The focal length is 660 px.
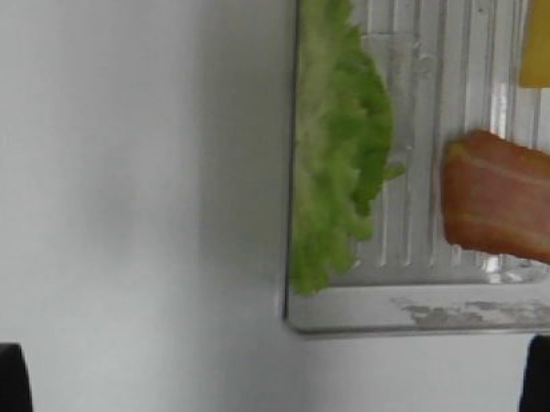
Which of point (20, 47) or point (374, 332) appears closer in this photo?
point (20, 47)

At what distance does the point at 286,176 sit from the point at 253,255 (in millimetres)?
35

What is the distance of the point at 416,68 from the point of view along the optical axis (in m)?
0.277

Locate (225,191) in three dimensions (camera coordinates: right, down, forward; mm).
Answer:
(-20, -6, 269)

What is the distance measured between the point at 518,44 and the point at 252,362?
175 millimetres

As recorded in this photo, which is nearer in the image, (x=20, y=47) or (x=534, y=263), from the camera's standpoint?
(x=20, y=47)

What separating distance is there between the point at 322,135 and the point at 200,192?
0.076m

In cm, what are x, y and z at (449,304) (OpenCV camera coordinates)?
(7.6, 4.3, 28.7)

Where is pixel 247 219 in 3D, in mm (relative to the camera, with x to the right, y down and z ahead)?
(-12, 6, 271)

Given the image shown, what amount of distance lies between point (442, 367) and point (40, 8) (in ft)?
0.727

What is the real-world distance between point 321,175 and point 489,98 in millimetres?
111

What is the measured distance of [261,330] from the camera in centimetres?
27.5

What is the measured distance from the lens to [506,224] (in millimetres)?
280

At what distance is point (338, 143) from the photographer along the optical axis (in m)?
0.201

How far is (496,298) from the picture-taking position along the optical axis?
0.950 feet

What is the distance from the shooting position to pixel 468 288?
0.287m

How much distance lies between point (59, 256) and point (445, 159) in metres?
0.164

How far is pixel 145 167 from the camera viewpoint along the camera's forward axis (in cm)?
26.3

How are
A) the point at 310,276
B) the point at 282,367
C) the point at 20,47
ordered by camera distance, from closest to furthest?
the point at 310,276 → the point at 20,47 → the point at 282,367

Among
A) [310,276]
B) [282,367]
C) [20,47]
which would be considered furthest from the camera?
[282,367]

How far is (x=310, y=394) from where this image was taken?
0.280 m

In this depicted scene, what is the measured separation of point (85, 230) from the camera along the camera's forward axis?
261 millimetres

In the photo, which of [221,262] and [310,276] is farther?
[221,262]
